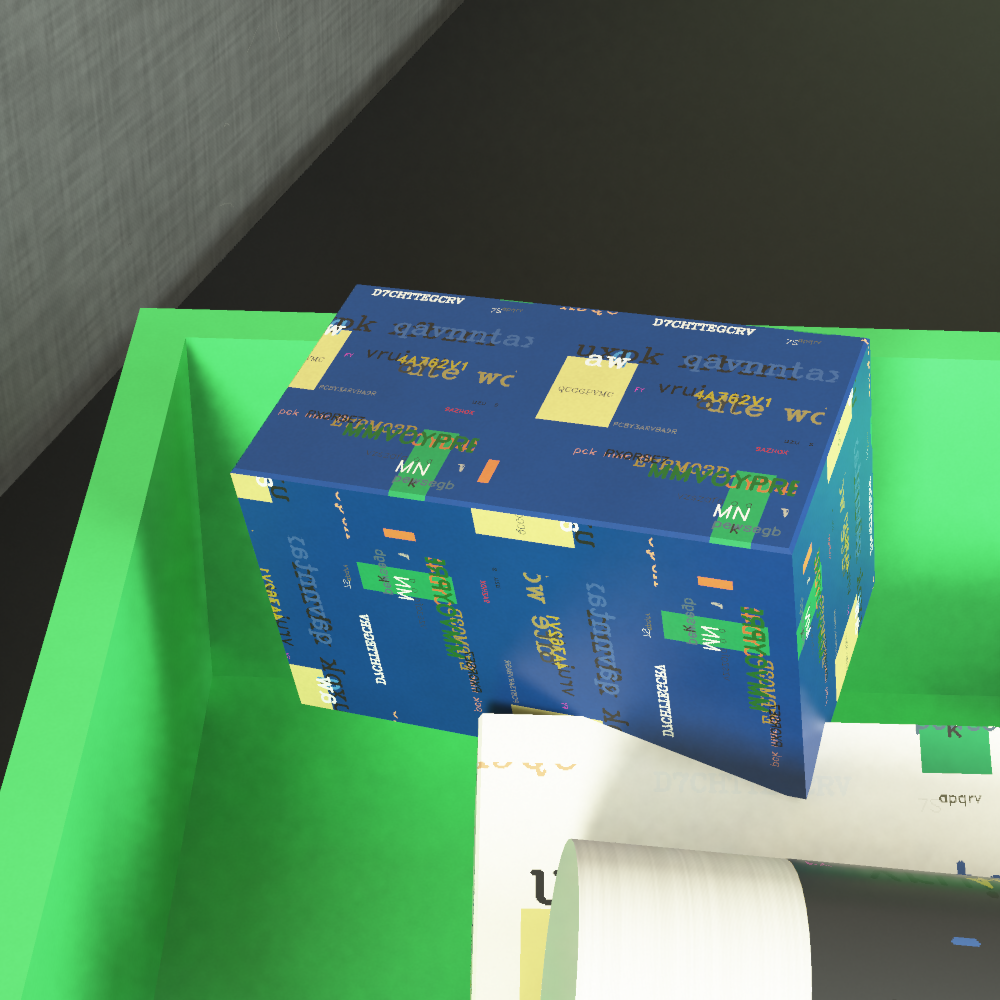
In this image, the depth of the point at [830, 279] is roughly 77 cm.
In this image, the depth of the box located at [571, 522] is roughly 38 cm.
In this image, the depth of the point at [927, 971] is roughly 34 cm.
